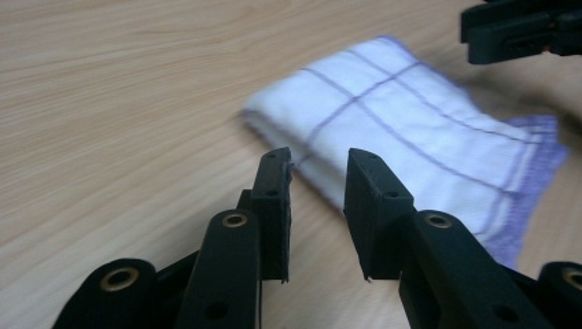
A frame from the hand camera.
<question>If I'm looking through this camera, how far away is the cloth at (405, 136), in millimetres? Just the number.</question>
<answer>162</answer>
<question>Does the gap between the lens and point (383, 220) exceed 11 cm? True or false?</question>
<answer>false</answer>
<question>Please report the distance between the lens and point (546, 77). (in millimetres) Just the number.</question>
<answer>289</answer>
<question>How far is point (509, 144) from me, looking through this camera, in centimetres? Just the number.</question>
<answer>16</answer>
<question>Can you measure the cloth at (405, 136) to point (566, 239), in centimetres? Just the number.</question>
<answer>11</answer>
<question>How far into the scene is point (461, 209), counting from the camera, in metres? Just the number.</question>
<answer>0.14</answer>
